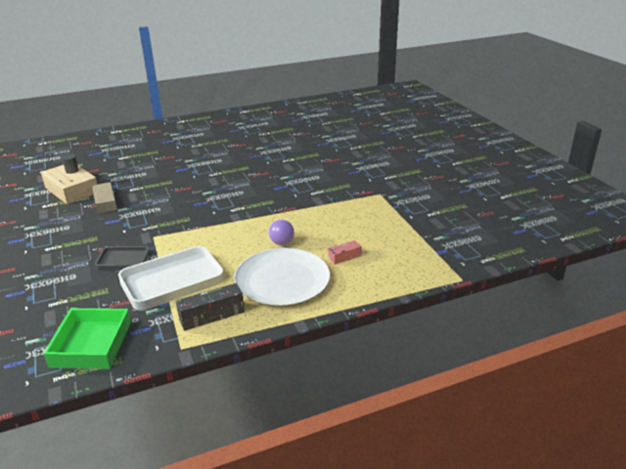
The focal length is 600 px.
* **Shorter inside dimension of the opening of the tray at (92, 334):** 9.8 centimetres
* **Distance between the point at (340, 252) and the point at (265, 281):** 16.7 centimetres
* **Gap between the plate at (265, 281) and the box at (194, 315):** 1.0 centimetres
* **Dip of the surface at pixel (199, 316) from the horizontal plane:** 90 degrees
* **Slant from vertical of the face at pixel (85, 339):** 90 degrees
